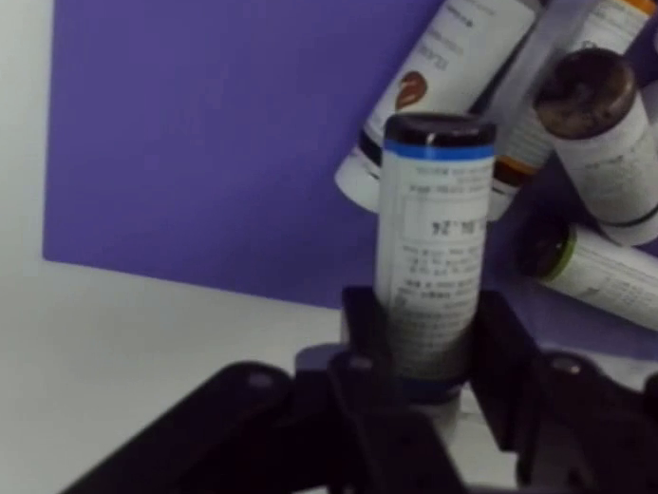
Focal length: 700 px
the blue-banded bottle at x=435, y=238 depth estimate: 6 in
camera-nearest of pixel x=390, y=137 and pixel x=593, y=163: Pixel x=390, y=137
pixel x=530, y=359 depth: 5 in
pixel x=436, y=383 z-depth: 6 in
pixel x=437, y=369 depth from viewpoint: 6 in
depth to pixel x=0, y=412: 11 in
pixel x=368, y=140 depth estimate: 8 in
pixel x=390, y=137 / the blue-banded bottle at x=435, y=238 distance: 1 in
